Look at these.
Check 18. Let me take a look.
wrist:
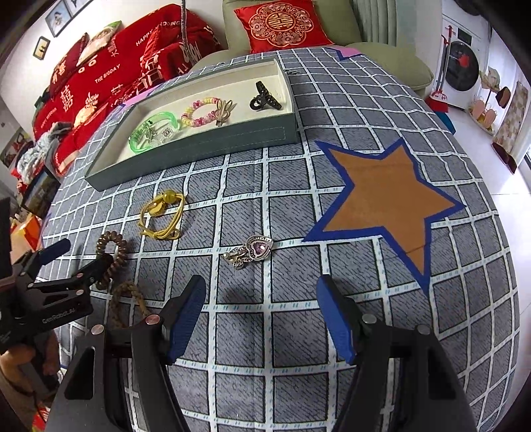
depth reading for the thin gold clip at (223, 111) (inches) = 9
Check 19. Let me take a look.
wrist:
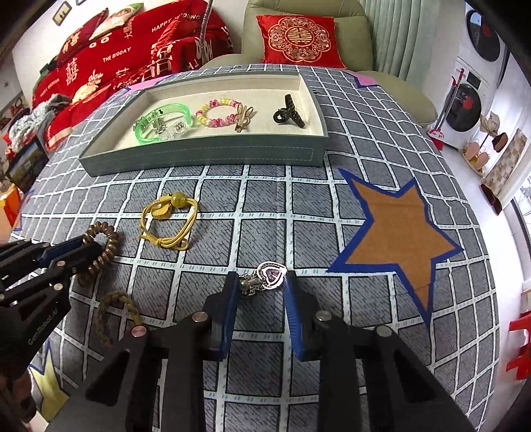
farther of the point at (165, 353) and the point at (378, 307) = point at (378, 307)
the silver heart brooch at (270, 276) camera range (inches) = 5
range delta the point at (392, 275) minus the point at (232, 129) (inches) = -3
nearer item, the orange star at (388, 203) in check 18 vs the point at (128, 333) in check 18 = point at (128, 333) in check 18
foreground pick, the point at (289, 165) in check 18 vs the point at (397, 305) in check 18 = point at (397, 305) in check 18
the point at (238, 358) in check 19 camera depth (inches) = 4
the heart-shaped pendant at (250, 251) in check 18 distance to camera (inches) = 6
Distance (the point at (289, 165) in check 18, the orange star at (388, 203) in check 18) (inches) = 4
